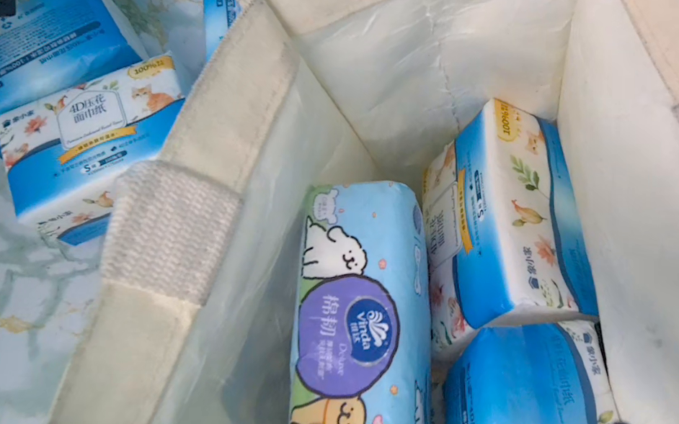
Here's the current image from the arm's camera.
Between the spot at pixel <439, 268> and the spot at pixel <125, 276>, which is at greater depth?

the spot at pixel <439, 268>

Guess how far the spot at pixel <61, 52> is from the lens.

45.0 centimeters

Which object, the spot at pixel <74, 11> or the spot at pixel <147, 392>, has more distance to the camera?

the spot at pixel <74, 11>

Estimate the camera's range to the spot at pixel <317, 213>.

20.9 centimeters

distance from camera to the spot at pixel <363, 80>?

22.2 centimeters

